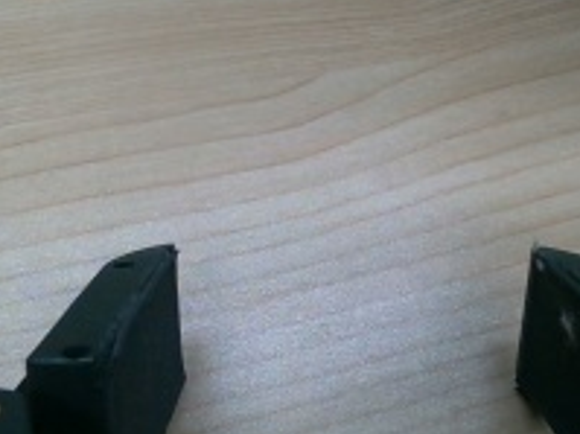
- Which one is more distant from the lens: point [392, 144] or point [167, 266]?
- Point [392, 144].
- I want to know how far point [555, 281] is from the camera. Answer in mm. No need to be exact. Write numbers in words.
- Eighty-two millimetres.
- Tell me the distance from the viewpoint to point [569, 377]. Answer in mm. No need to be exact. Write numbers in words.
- Seventy-nine millimetres.
